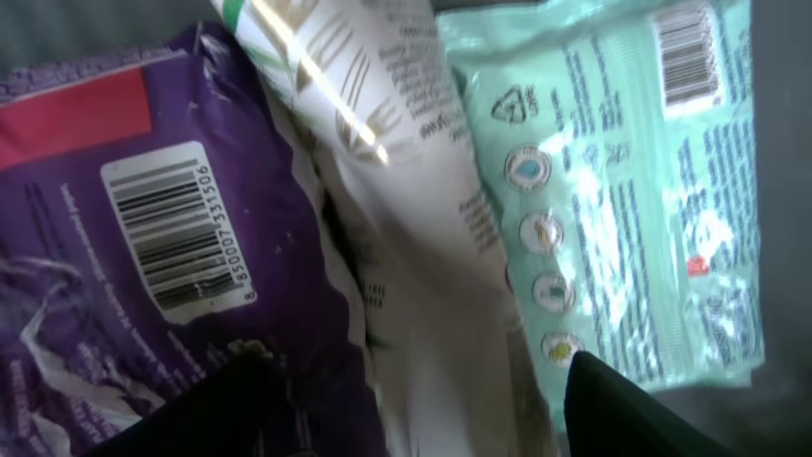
Operator: What horizontal-and-vertical displacement aligns the gripper with the purple packet seen at column 165, row 274? (in mm) Roughly is fine.
Robot: 47 left, then 29 up
Operator: depth from camera for the purple packet seen at column 165, row 274
(in mm) Roughly is fine. Number only.
Robot: 80
Operator: Compute the distance along the gripper's forward axis from the finger tips to the green packet seen at column 604, row 83. (in mm) Roughly is fine. Number only.
Robot: 49
Operator: Aligning with the green packet seen at column 604, row 83. Lateral correction? Vertical correction? (in mm) Roughly is fine.
Robot: 55 right, then 59 up
